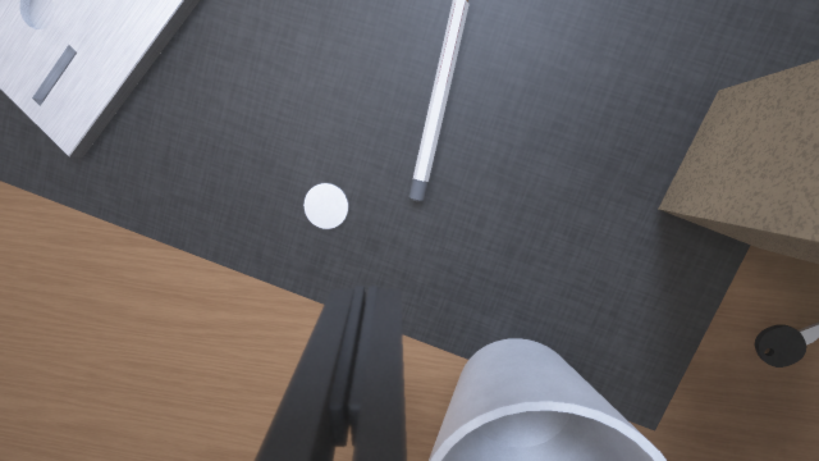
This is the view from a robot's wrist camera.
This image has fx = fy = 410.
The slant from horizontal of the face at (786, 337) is 0°.
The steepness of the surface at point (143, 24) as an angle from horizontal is 0°.
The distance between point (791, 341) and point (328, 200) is 22.4 centimeters.
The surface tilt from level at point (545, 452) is 80°.
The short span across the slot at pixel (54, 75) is 0.6 centimeters.
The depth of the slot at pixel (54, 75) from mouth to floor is 0.5 centimeters.
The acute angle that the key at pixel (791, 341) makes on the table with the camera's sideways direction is 28°.
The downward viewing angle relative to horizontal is 79°.
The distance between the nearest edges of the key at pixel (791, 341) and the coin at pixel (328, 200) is 20.1 centimeters.
